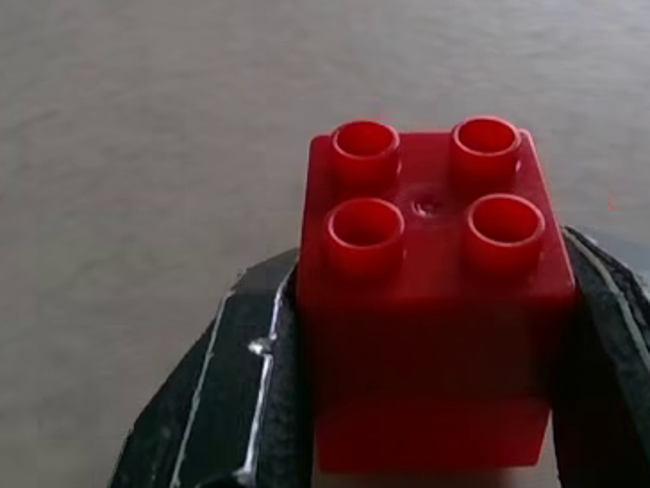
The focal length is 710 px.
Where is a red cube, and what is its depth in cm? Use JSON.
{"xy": [438, 294], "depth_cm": 7.6}
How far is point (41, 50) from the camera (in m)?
0.175
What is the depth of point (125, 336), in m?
0.114
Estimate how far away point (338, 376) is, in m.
0.082
